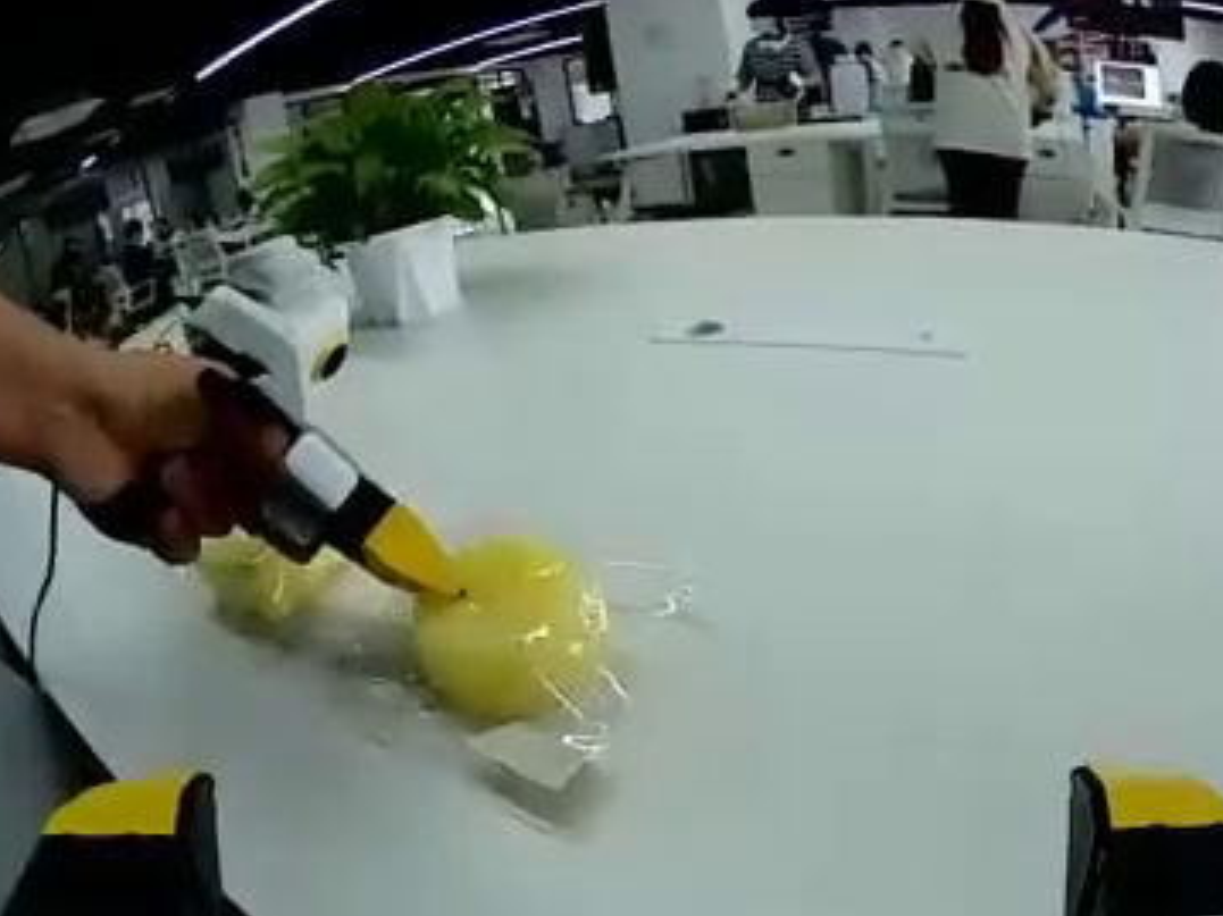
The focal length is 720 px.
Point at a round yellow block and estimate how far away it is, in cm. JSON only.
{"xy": [512, 648], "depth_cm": 28.0}
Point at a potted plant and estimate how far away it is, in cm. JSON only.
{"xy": [376, 182], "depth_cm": 76.9}
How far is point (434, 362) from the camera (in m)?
0.733
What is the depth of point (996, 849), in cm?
19.2
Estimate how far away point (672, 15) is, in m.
4.627
